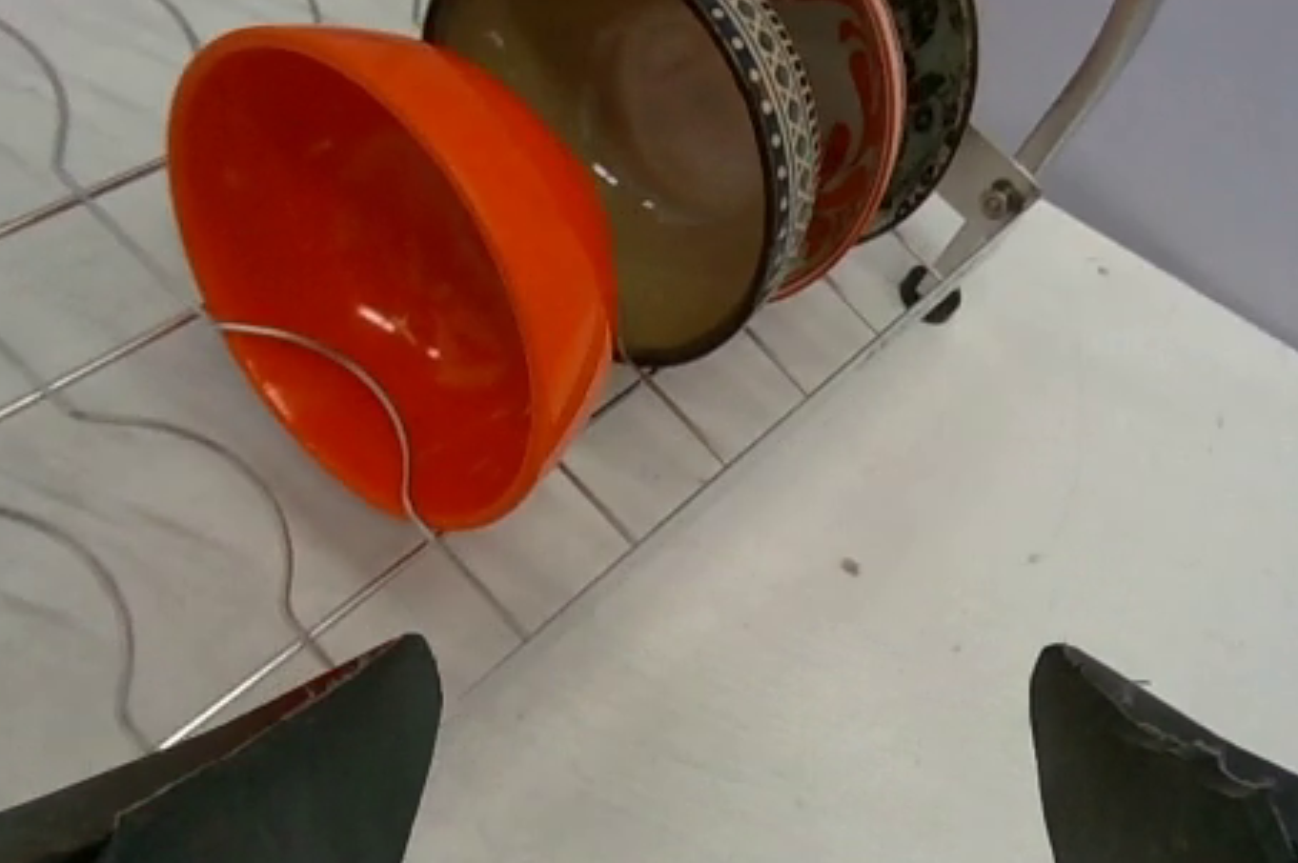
breadth of the orange bowl - 106 millimeters
